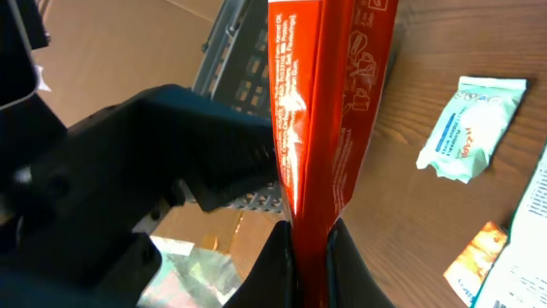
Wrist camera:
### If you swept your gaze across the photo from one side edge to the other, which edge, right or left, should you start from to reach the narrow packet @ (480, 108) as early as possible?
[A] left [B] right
[B] right

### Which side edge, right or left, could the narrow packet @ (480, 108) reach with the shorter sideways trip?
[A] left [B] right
[B] right

